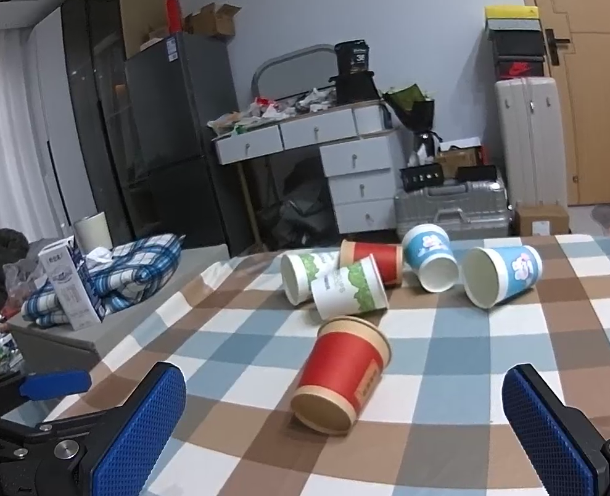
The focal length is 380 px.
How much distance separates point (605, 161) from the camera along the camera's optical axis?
1.612 meters

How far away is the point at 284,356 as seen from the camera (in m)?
0.415

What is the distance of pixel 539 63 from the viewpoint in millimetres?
1352

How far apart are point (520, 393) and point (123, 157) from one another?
280.6 centimetres

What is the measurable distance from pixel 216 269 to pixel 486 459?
1.859 ft

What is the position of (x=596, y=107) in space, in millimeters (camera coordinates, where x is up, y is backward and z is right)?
(802, -1538, 1577)

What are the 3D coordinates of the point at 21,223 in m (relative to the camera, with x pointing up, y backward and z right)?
(0.225, -2.609, -2.456)

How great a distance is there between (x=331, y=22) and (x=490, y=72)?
96.6 centimetres

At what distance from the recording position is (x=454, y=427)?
0.255 metres

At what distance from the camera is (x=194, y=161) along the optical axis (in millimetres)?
2112

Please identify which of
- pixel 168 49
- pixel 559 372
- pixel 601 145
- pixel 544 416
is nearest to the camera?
pixel 544 416

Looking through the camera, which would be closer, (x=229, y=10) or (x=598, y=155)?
(x=598, y=155)

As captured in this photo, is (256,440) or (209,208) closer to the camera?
(256,440)

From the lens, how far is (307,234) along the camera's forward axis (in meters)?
2.115

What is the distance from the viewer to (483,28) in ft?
5.443

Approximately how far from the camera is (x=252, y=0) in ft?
6.900

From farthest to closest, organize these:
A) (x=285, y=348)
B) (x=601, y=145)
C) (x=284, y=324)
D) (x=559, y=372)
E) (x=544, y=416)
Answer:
(x=601, y=145)
(x=284, y=324)
(x=285, y=348)
(x=559, y=372)
(x=544, y=416)

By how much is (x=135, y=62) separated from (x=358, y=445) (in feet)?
8.146

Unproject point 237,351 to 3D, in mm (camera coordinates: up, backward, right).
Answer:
(-124, -446, -84)

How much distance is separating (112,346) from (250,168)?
1.945m

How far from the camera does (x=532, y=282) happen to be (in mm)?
396

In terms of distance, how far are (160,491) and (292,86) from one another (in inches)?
89.90

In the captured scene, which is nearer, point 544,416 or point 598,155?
point 544,416
